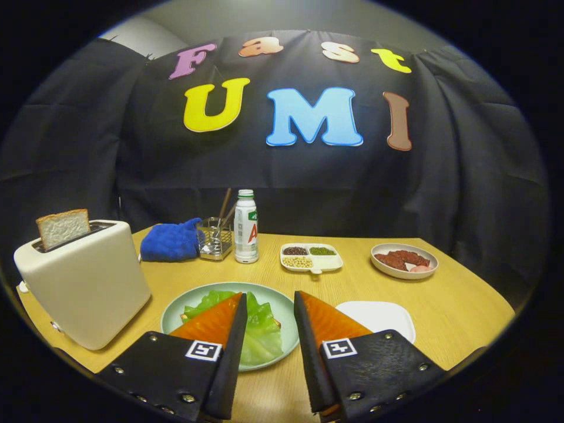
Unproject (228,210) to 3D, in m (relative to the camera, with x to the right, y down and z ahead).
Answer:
(-0.212, -0.005, 0.740)

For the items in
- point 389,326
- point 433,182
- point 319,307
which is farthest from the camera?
point 433,182

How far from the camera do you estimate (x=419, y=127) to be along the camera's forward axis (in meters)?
0.608

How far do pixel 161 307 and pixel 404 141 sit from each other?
3.218 feet

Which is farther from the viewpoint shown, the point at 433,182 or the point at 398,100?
the point at 433,182

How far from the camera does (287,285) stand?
0.387 meters

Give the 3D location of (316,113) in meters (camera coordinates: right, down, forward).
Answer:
(0.135, -0.431, 0.637)

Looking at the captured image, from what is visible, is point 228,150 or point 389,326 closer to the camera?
point 389,326

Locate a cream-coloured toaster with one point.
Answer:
[83, 282]

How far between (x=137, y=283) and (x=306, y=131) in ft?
2.361

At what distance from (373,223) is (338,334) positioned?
72.5 centimetres

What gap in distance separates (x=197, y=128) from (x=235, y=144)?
21.1 cm

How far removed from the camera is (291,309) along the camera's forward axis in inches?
10.70

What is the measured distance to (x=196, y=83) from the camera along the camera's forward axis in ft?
2.182

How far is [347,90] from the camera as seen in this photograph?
0.600 metres

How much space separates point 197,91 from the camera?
672mm

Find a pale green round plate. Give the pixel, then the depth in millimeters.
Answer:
(171, 314), 215 millimeters

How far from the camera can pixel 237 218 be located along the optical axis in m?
0.466

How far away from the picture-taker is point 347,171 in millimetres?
674

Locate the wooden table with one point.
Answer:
(454, 305)
